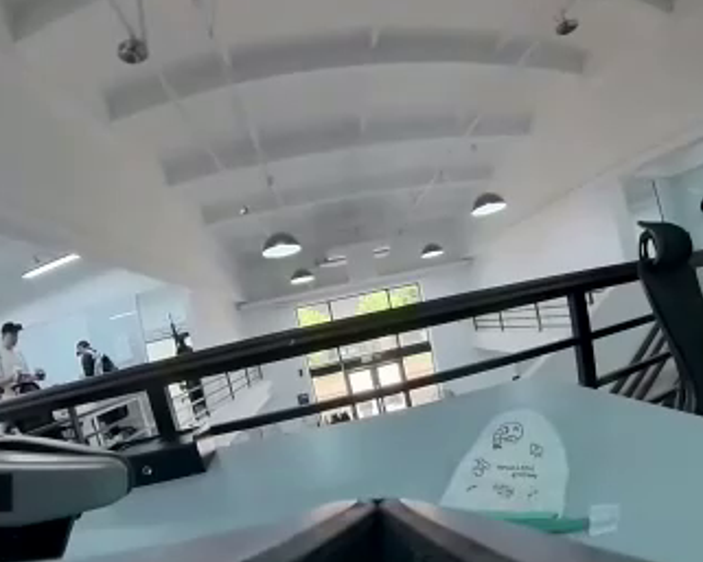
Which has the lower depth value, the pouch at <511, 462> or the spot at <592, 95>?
the pouch at <511, 462>
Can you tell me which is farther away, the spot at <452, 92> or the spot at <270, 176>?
the spot at <270, 176>
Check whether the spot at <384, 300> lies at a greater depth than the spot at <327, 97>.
yes
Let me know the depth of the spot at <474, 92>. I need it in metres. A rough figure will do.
4.2 m
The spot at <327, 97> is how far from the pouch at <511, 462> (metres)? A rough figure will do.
4.5 m
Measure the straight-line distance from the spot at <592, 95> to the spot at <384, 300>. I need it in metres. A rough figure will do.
4.8 m
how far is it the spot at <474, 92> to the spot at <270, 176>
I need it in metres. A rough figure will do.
3.2 m
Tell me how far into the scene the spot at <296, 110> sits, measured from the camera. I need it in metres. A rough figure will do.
4.1 m
